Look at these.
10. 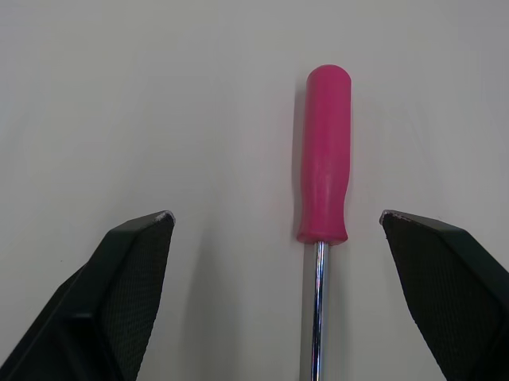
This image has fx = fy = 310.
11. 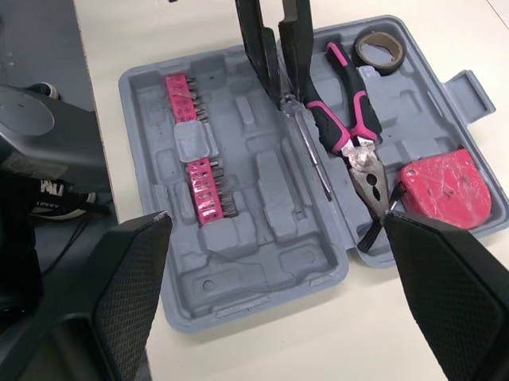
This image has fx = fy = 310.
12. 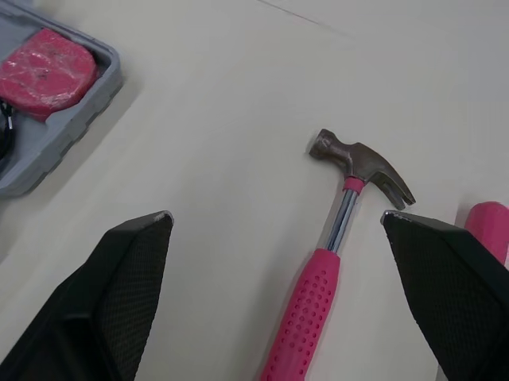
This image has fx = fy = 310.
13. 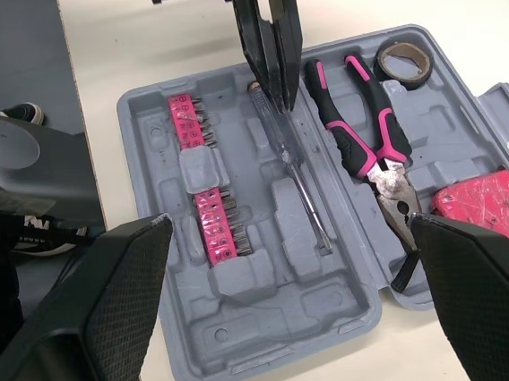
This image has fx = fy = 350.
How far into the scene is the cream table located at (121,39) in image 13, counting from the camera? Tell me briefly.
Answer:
I'd say 29.3 cm.
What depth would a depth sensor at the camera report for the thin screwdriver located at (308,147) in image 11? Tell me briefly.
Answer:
It's roughly 22.3 cm from the lens.
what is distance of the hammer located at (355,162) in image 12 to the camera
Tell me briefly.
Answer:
It's roughly 19.8 cm from the lens.
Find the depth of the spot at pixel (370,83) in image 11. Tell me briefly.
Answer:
Its depth is about 25.2 cm.
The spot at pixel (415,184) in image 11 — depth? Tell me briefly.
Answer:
I'd say 21.7 cm.
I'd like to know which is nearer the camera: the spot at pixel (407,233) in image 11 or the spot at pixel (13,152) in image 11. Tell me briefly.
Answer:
Closer: the spot at pixel (407,233) in image 11
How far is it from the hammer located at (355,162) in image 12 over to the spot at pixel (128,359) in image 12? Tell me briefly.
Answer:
Best guess: 16.9 cm.
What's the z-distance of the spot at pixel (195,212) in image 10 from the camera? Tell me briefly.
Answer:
The spot at pixel (195,212) in image 10 sits about 12.7 cm away.
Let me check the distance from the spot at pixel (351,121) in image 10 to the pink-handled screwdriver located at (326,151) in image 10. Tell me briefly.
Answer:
My estimate is 3.2 cm.
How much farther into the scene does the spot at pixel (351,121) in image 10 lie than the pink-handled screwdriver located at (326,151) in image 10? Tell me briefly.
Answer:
By about 2.1 cm.
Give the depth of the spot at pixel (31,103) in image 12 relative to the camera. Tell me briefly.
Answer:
The depth is 18.1 cm.
